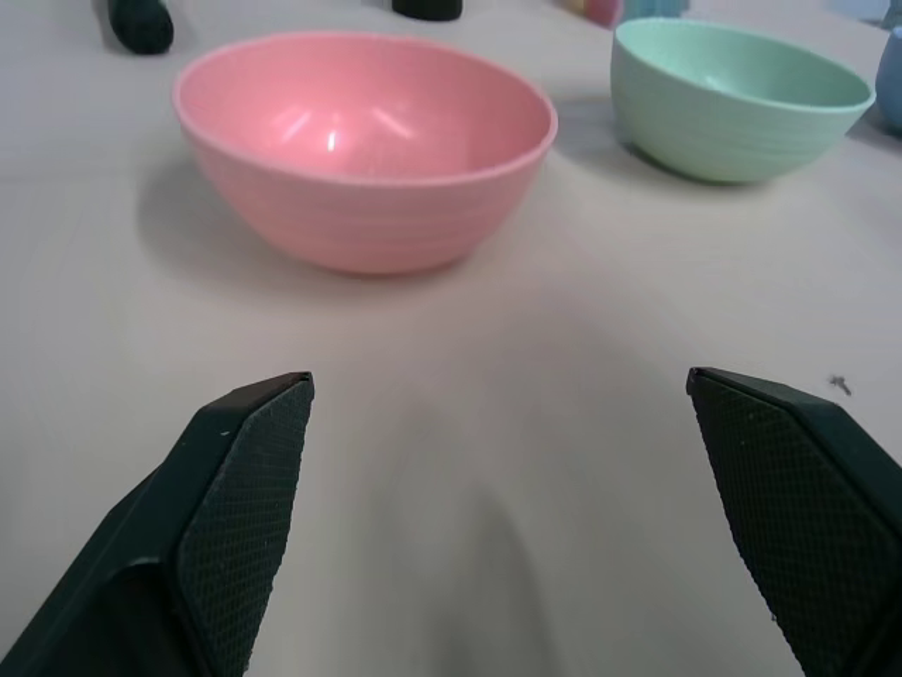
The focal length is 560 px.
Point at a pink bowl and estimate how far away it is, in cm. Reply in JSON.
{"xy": [364, 148], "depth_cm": 27.5}
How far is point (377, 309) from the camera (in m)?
0.211
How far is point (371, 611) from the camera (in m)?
0.132
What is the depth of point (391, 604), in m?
0.133
